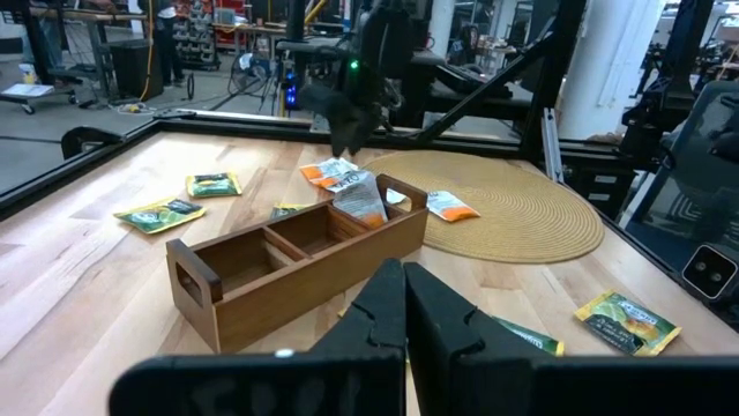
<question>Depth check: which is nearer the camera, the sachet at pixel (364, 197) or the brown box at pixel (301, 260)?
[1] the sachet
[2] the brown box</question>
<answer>2</answer>
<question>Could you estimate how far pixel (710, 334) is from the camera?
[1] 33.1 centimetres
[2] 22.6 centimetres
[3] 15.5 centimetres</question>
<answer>1</answer>
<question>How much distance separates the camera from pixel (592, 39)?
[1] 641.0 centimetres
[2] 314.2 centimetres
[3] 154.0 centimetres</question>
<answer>2</answer>
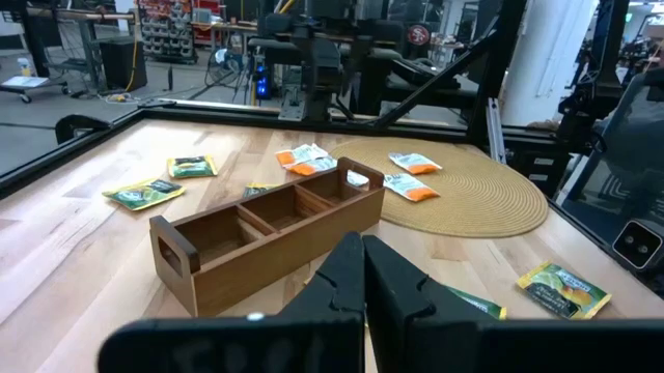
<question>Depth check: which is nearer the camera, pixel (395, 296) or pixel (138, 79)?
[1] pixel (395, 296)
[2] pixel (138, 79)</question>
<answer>1</answer>
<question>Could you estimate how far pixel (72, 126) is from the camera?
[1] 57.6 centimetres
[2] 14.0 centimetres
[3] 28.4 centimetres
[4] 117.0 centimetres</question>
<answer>1</answer>
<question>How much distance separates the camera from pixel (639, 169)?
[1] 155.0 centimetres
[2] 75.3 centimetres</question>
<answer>2</answer>
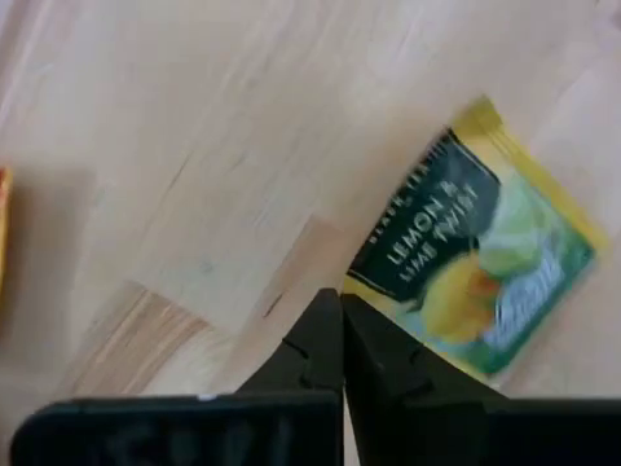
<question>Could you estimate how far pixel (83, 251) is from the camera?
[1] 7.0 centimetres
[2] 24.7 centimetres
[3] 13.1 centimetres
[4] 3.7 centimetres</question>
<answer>3</answer>
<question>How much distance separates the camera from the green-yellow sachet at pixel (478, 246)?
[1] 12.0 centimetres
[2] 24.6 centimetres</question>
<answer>1</answer>
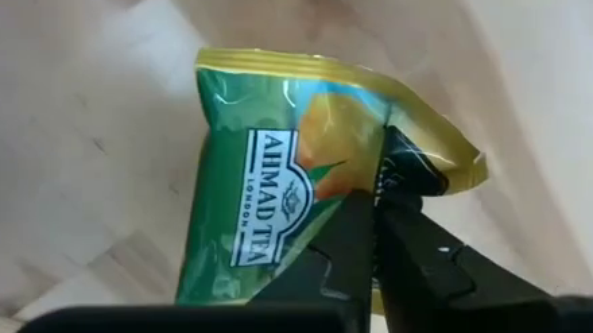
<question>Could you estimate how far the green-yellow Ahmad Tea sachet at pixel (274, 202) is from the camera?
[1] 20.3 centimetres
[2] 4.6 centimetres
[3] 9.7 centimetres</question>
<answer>3</answer>
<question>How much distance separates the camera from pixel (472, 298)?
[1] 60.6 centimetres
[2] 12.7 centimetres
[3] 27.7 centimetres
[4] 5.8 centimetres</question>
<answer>4</answer>
